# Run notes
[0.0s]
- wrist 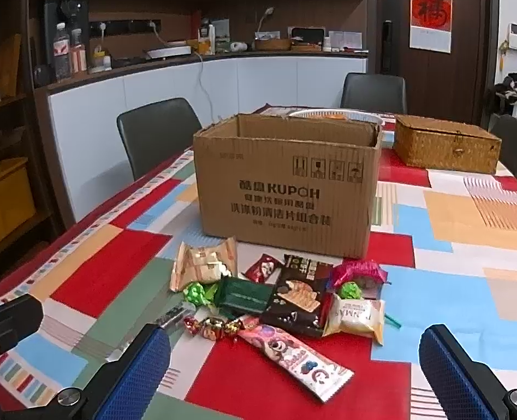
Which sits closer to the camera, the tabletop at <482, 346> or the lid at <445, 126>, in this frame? the tabletop
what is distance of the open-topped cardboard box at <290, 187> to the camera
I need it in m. 0.403 meters
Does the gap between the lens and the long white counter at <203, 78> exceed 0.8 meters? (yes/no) yes
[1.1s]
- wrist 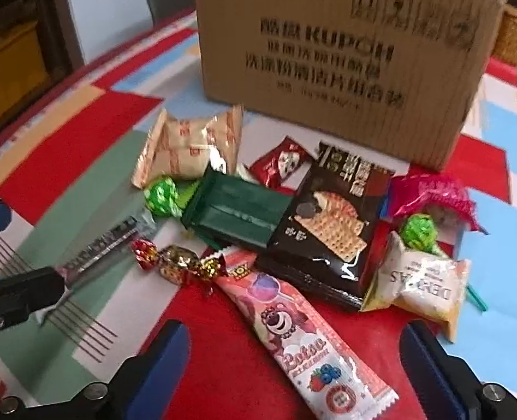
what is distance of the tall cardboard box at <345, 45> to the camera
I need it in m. 0.212 meters
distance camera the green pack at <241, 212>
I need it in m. 0.205 meters
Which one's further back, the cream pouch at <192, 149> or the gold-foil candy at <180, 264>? the cream pouch
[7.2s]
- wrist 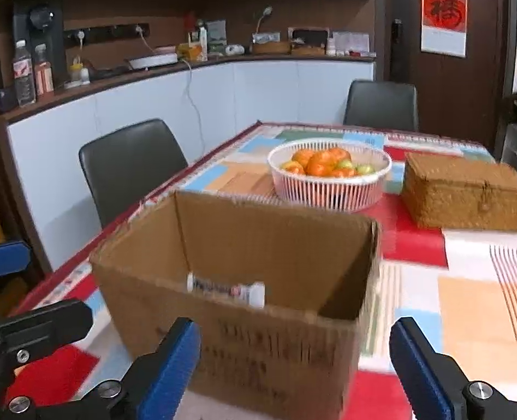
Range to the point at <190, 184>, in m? 0.778 meters
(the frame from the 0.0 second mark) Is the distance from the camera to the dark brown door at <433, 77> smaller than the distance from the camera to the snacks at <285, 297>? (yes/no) no
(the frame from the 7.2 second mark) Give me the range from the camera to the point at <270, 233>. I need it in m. 0.351 meters
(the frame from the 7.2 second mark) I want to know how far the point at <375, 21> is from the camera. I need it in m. 1.862 meters
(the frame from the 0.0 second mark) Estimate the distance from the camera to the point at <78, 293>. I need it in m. 0.386 meters
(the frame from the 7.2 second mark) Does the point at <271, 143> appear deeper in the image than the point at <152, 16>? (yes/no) no
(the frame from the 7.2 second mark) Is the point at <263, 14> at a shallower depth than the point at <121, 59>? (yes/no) no
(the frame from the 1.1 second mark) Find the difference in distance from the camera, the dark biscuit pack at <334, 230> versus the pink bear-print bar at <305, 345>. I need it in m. 0.037 meters
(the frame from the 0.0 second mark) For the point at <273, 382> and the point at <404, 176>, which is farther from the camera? the point at <404, 176>
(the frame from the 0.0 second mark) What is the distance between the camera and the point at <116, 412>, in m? 0.072 meters
